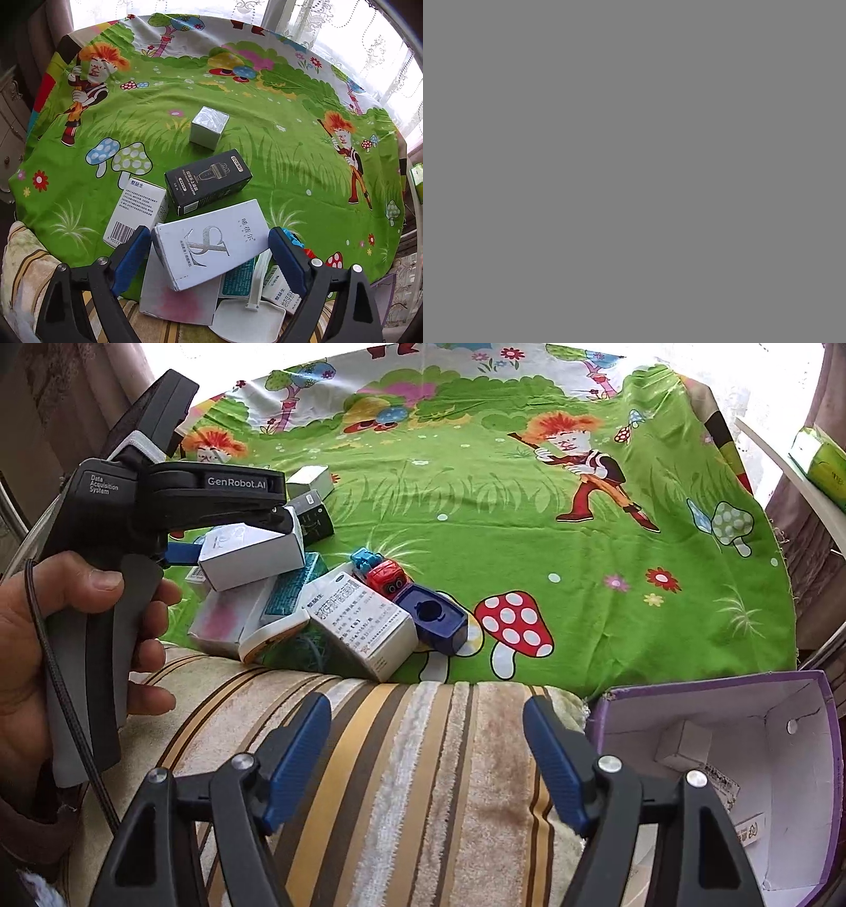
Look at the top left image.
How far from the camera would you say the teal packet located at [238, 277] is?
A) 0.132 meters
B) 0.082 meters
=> A) 0.132 meters
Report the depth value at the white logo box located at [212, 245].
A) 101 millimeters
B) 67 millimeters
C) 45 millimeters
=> A) 101 millimeters
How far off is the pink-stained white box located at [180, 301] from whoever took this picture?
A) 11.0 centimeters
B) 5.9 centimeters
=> A) 11.0 centimeters
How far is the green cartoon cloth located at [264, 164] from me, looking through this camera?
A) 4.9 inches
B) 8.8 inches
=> B) 8.8 inches
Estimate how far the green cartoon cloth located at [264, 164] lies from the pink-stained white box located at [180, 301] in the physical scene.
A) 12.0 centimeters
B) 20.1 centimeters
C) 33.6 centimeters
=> B) 20.1 centimeters
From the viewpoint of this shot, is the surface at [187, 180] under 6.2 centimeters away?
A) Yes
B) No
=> B) No
